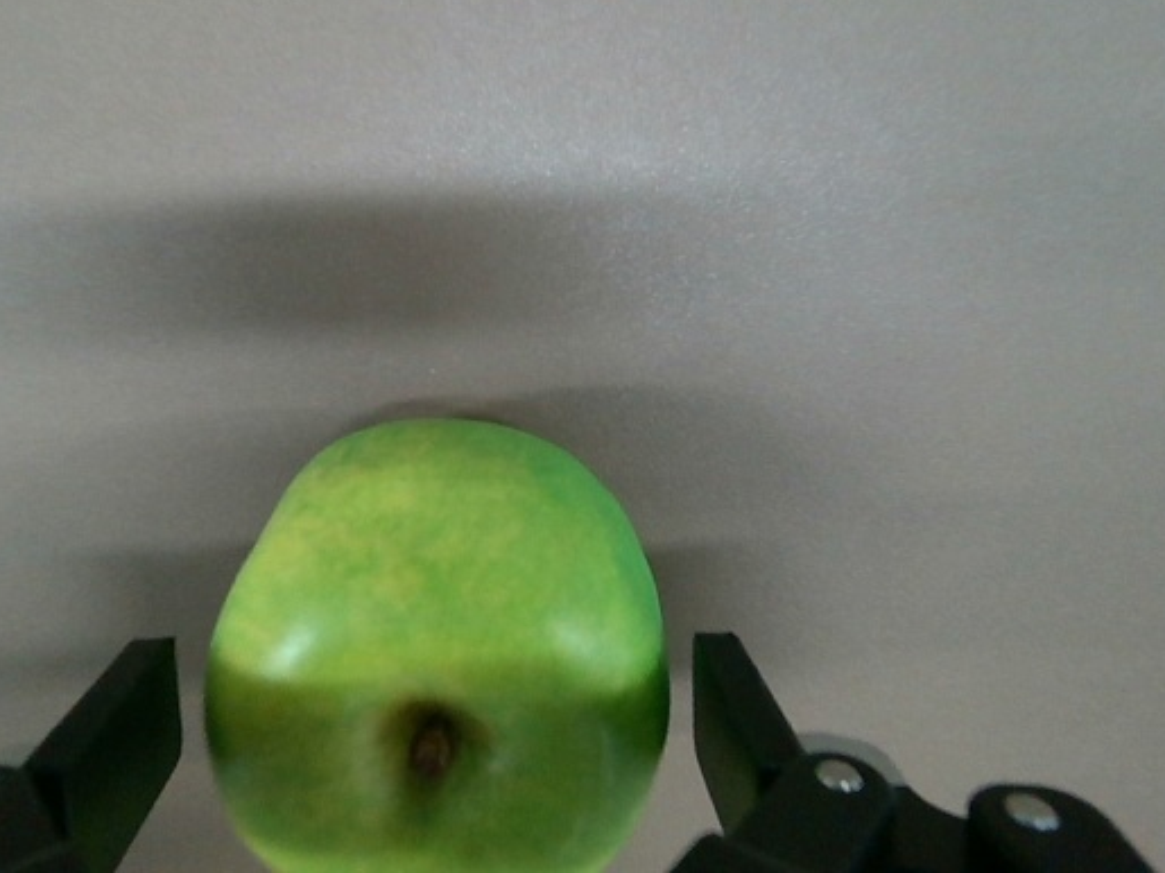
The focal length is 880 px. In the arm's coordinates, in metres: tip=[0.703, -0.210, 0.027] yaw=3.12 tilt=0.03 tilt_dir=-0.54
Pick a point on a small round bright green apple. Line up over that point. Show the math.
Small round bright green apple: pixel (439, 681)
Going straight down, the gripper lands at: (436, 652)
Error right in the picture ≈ 0.005 m
Error up in the picture ≈ 0.013 m, after correcting for the viewing angle (in raw pixels, the point is below the landing spot)
Picture right, in the arm's axes = (cos(yaw), sin(yaw)) = (cos(3.12), sin(3.12)) = (-1.000, 0.022)
Picture up, in the arm's axes = (-sin(yaw), cos(yaw)) = (-0.022, -1.000)
Move = error right · picture right + error up · picture up = 0.005 · (-1.000, 0.022) + 0.013 · (-0.022, -1.000) = (-0.005, -0.013) m
Target = tip + move = (0.703, -0.210) + (-0.005, -0.013) = (0.698, -0.223) m
Distance to move = √((-0.005)² + (-0.013)²) = 0.014 m
Lined up before the move (within 0.02 m)? 0.014 < 0.02, so yes
